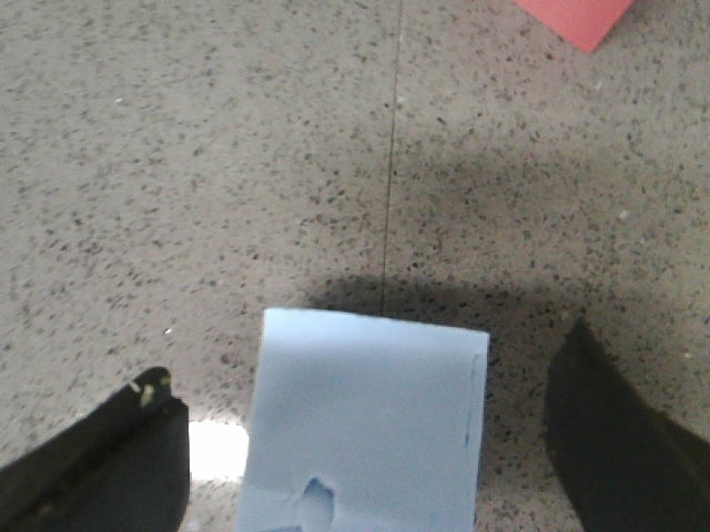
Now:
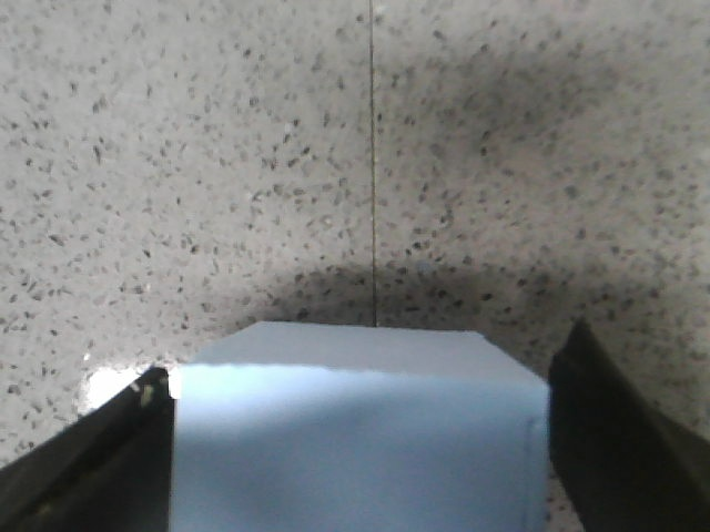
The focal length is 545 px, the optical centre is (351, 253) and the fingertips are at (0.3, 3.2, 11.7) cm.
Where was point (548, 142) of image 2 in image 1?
[512, 199]
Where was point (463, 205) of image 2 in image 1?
[449, 238]
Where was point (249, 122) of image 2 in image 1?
[303, 170]
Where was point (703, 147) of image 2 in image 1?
[622, 210]
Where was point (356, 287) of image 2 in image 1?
[369, 292]
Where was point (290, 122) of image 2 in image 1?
[331, 172]
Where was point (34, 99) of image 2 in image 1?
[153, 143]
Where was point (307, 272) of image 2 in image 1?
[335, 278]
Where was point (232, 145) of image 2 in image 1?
[290, 185]
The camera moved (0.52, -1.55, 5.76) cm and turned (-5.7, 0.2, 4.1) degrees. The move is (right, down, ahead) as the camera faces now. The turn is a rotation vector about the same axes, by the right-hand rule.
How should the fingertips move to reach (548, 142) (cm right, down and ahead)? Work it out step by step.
Match in image 1: (512, 199)
Lens distortion: small
With the camera's turn undone = (512, 199) rotated by (5.7, -0.2, -4.1) degrees = (506, 132)
Disparity in x = 506 − 548 = -42 px
Pixels from centre = 506 − 351 = 155 px
Depth = (focal length × move right − pixels from centre × move ahead) / disparity = (545 × 0.52 − 155 × 5.76) / (-42) = (283.4 − 892.8) / (-42) = -609.4 / (-42) = 14.5 cm
Right of the camera = (x − centre x) × depth / focal length = (548 − 351) × 14.5 / 545 = 5.2 cm
Down from the camera = (y − centre y) × depth / focal length = (142 − 253) × 14.5 / 545 = -3.0 cm
Offset = (right, down, depth) − fingertips = (5.2, -3.0, 14.5) − (0.3, 3.2, 11.7) = (4.9, -6.2, 2.8) cm
Between the fingers? no
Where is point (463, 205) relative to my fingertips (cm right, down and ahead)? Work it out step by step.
Match in image 1: (449, 238)
Lens distortion: small
With the camera's turn undone = (449, 238) rotated by (5.7, -0.2, -4.1) degrees = (445, 176)
Disparity in y = 176 − 205 = -29 px
Pixels from centre = 176 − 253 = -77 px
Depth = (focal length × move down − pixels from centre × move ahead) / disparity = (545 × (-1.55) − (-77) × 5.76) / (-29) = (-844.75 − (-443.52)) / (-29) = -401.23 / (-29) = 13.8 cm
Right of the camera = (x − centre x) × depth / focal length = (463 − 351) × 13.8 / 545 = 2.8 cm
Down from the camera = (y − centre y) × depth / focal length = (205 − 253) × 13.8 / 545 = -1.2 cm
Offset = (right, down, depth) − fingertips = (2.8, -1.2, 13.8) − (0.3, 3.2, 11.7) = (2.5, -4.4, 2.1) cm
Between the fingers? no
